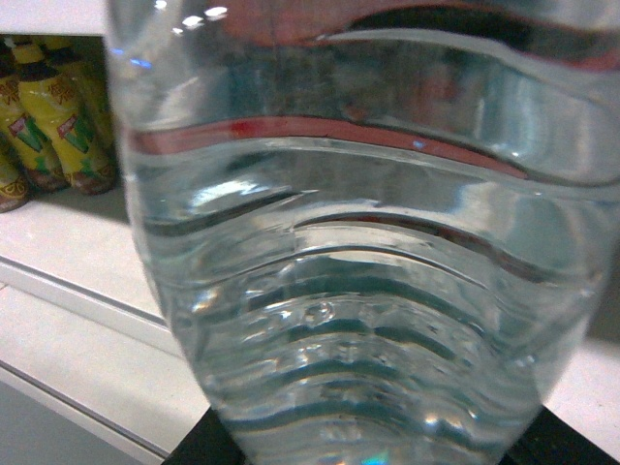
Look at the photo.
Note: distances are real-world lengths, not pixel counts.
The segment joining the spot at pixel x=31, y=209 and the spot at pixel x=534, y=440 has a length of 26.5 inches.
Measured in 3D, the distance from the spot at pixel x=109, y=248 to the spot at pixel x=97, y=164 is 5.9 inches.
The estimated depth of the spot at pixel x=32, y=147 from the camera is 21.5 inches.
The estimated depth of the spot at pixel x=31, y=209 from the camera is 22.0 inches.
The z-distance from the camera to the spot at pixel x=97, y=164 is 21.7 inches.
The camera is separated from the spot at pixel x=200, y=431 by 2.9 inches.
Along the camera's viewing axis, the spot at pixel x=534, y=440 is 2.7 inches out.
Between the spot at pixel x=32, y=147 and the spot at pixel x=200, y=431, the distance is 24.8 inches.
